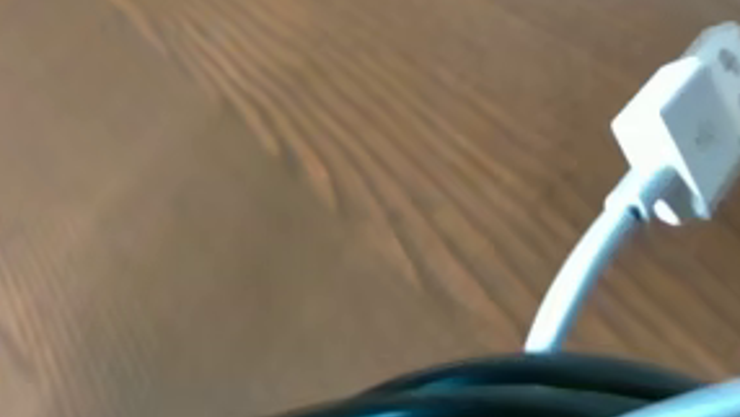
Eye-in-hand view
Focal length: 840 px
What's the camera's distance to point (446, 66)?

45.2 cm

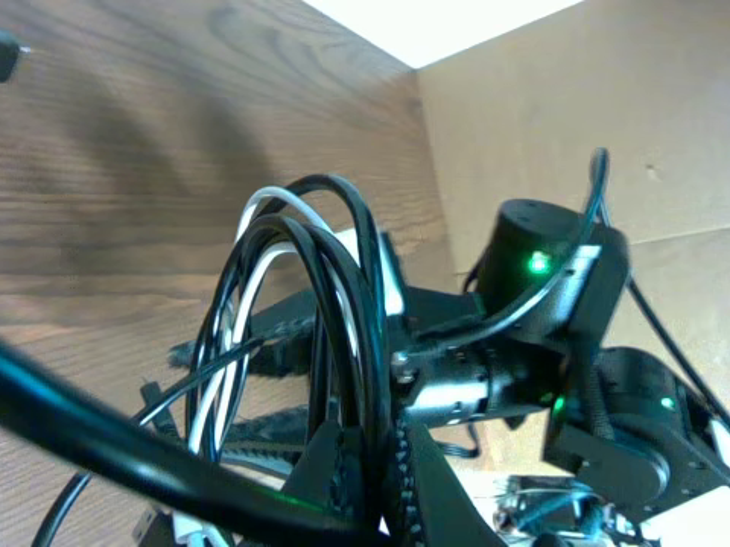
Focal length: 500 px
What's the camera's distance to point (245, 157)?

49.1 cm

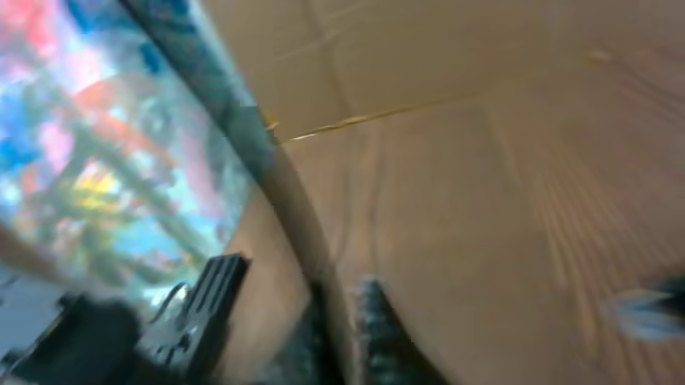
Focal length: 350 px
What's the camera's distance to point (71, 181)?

102.0 cm

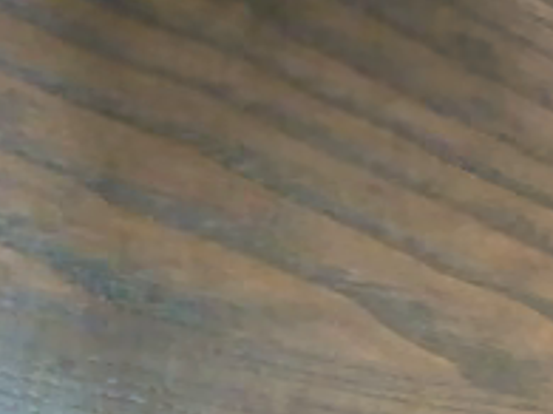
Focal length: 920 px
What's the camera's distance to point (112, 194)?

20.2 cm

